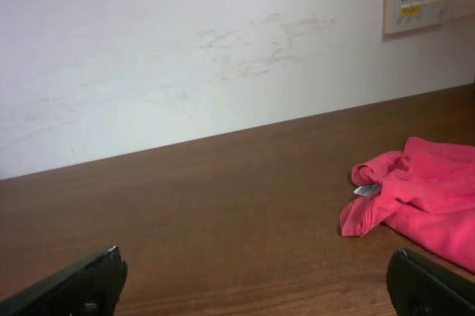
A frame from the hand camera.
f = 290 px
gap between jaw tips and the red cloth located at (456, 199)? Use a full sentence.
Right now, the red cloth is 305 millimetres from the gripper tips.
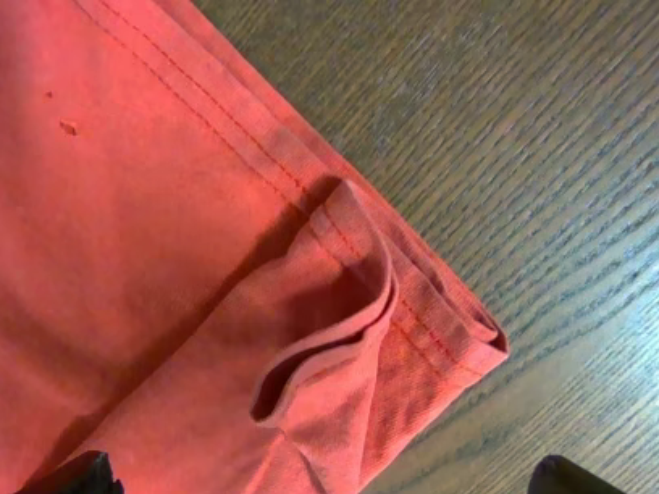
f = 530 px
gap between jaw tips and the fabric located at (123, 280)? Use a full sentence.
Right now, the fabric is 98 millimetres from the gripper tips.
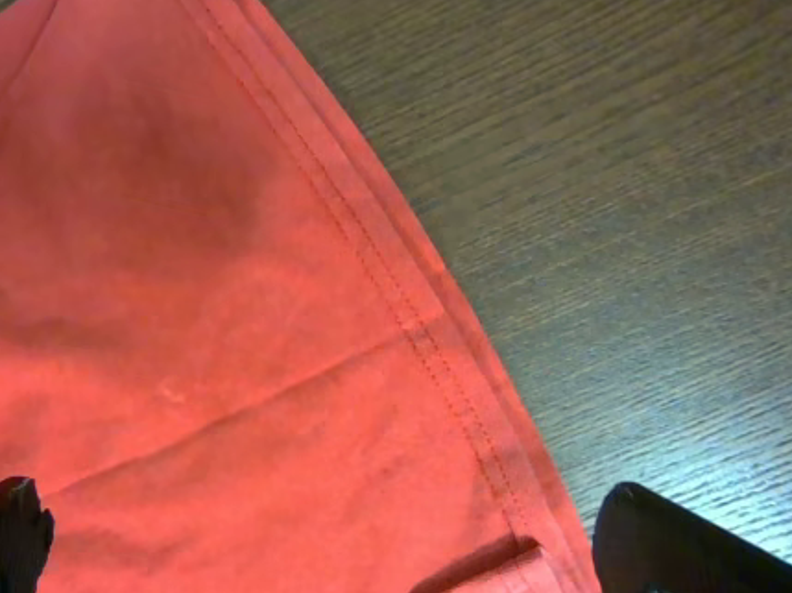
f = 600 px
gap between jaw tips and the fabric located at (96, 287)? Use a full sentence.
Right now, the fabric is 135 millimetres from the gripper tips.
